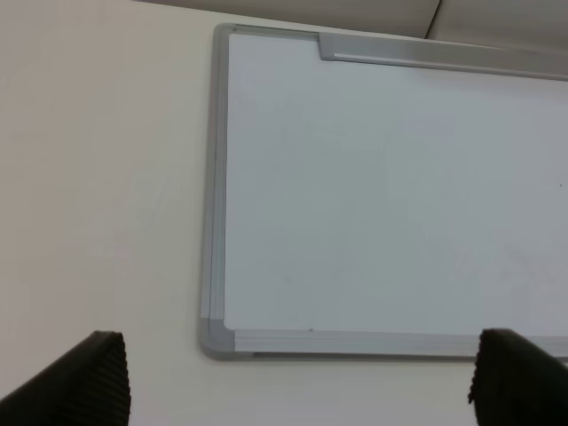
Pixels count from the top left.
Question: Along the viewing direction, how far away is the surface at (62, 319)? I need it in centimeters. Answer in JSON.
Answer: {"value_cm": 33.8}

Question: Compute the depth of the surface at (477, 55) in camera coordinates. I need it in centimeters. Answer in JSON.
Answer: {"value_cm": 58.6}

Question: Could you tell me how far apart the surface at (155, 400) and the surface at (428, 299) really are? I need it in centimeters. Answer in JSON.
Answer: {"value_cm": 19.8}

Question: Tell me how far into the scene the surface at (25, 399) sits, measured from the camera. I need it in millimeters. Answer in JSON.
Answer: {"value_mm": 86}

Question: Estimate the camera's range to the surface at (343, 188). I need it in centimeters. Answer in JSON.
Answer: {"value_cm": 44.1}

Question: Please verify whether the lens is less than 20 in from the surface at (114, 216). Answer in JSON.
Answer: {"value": true}

